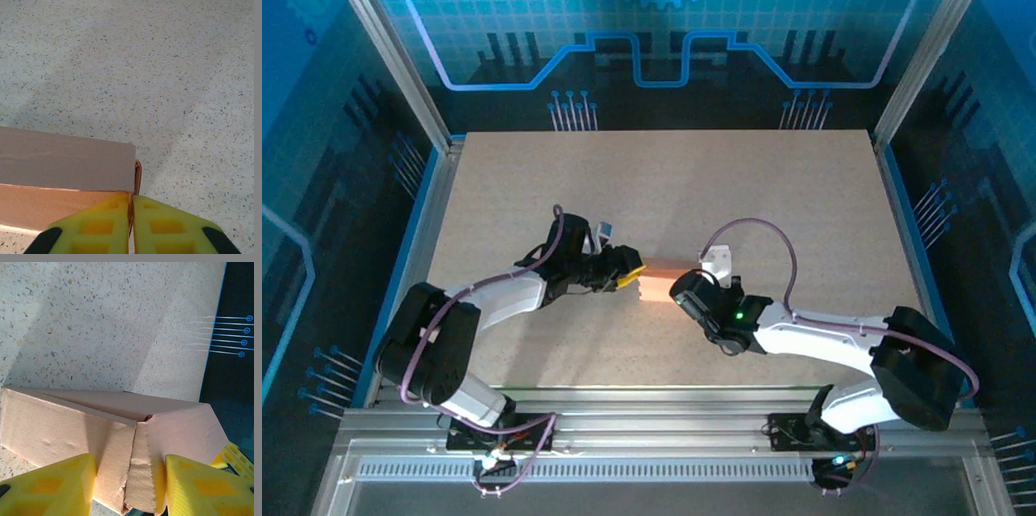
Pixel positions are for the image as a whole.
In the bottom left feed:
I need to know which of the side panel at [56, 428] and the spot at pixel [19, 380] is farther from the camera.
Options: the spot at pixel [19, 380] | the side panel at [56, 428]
the spot at pixel [19, 380]
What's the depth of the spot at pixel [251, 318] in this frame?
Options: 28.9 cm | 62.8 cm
62.8 cm
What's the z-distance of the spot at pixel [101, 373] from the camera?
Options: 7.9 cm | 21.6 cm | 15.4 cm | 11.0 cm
21.6 cm
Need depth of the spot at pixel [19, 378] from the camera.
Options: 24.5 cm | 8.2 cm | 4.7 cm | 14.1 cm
14.1 cm
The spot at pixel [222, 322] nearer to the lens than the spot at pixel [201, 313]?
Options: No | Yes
No
